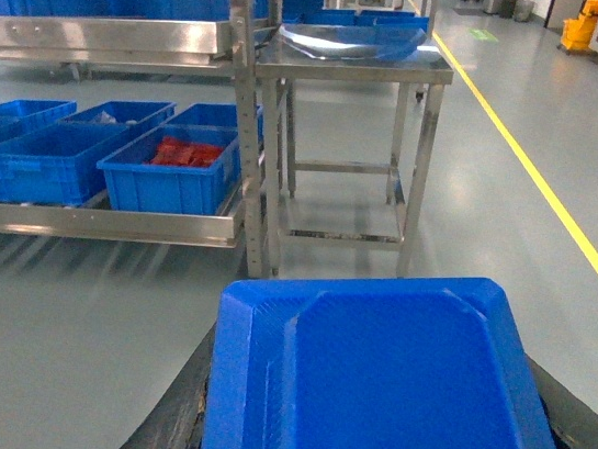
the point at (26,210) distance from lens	1366 mm
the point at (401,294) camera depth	68 mm
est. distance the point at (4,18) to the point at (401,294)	1323 mm
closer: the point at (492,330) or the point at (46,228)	the point at (492,330)
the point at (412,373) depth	64 mm
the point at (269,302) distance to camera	71 mm
